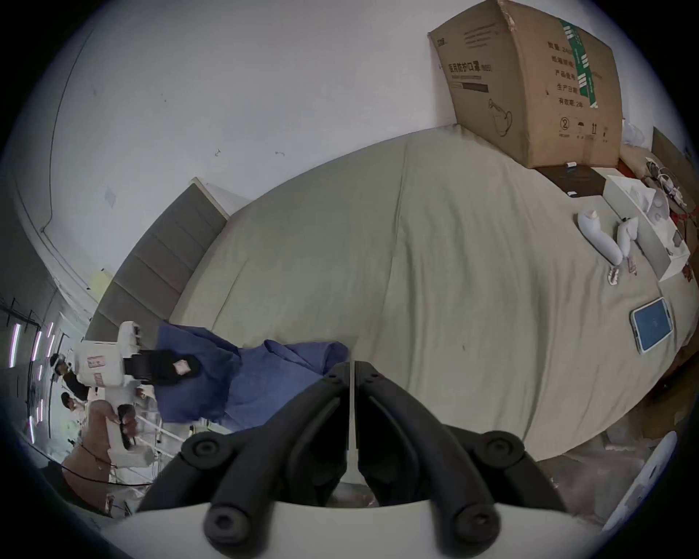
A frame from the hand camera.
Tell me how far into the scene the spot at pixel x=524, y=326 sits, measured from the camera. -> ~21 centimeters
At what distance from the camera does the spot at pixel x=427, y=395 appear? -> ~22 centimeters
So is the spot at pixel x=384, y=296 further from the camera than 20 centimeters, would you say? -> yes
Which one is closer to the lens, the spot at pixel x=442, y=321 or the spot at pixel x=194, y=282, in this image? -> the spot at pixel x=442, y=321
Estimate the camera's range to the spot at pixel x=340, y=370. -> ~10 centimeters
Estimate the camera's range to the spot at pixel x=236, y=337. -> ~43 centimeters
